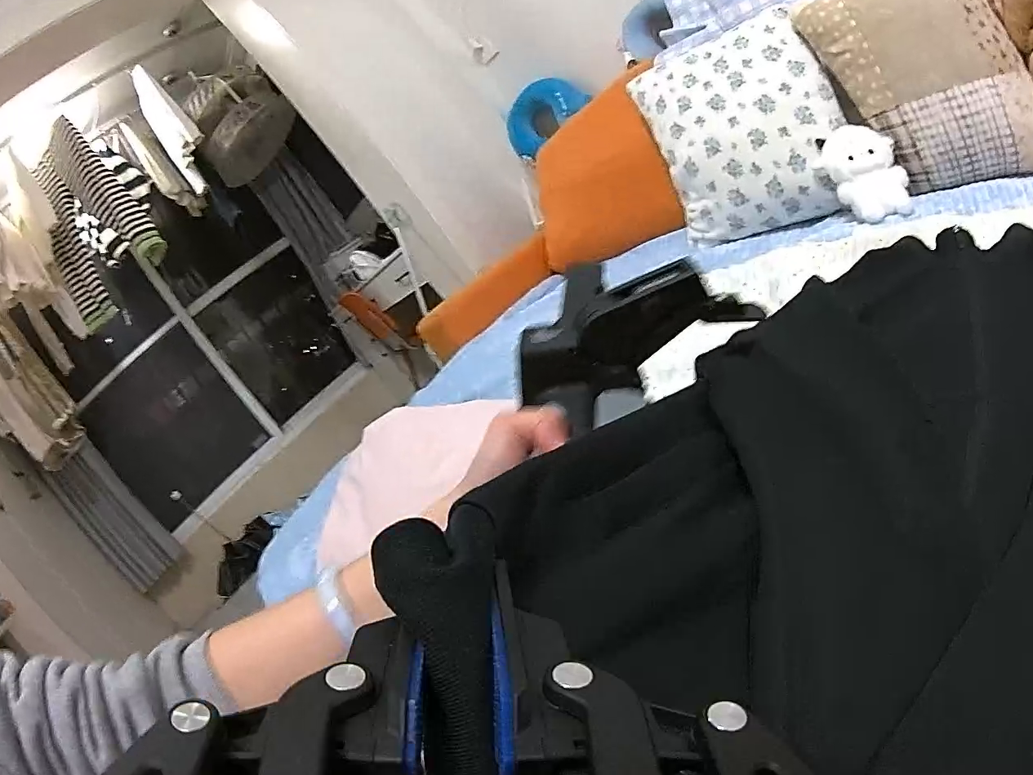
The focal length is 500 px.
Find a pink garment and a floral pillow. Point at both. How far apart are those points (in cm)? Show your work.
Pink garment: pixel (417, 451), depth ≈ 61.7 cm
Floral pillow: pixel (735, 112), depth ≈ 60.4 cm
Difference across the image ≈ 77.0 cm
Depth difference = 61.7 − 60.4 = 1.3 cm
Distance = √(difference across the image² + depth difference²) = √(77.0² + 1.3²) = 77.0 cm
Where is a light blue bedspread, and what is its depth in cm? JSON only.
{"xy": [481, 370], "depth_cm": 101.2}
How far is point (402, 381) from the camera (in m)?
2.84
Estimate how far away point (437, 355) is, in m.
1.32
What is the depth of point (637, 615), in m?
0.14
